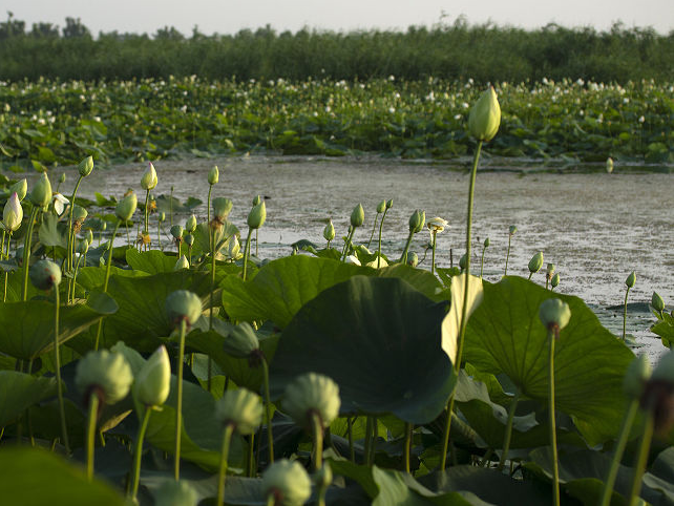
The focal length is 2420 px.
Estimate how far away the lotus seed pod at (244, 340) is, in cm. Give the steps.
Edges: (223, 342), (260, 342)
True span: about 6.2 cm
Span in pixels = 260 - 223 = 37 px
Distance = focal length * true span / span in pixels = 2420 * 6.2 / 37 = 405.5 cm
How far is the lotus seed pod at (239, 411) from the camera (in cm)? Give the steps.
Edges: (215, 411), (263, 411)
True span: about 7.3 cm
Span in pixels = 263 - 215 = 48 px
Distance = focal length * true span / span in pixels = 2420 * 7.3 / 48 = 368.0 cm
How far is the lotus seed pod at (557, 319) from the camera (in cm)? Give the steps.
Edges: (566, 302), (544, 327)
True span: about 5.4 cm
Span in pixels = sqrt((566 - 544)^2 + (327 - 302)^2) = 33 px
Distance = focal length * true span / span in pixels = 2420 * 5.4 / 33 = 396.0 cm
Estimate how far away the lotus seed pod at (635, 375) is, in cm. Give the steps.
Edges: (647, 354), (627, 396)
True span: about 7.1 cm
Span in pixels = sqrt((647 - 627)^2 + (396 - 354)^2) = 47 px
Distance = focal length * true span / span in pixels = 2420 * 7.1 / 47 = 365.6 cm
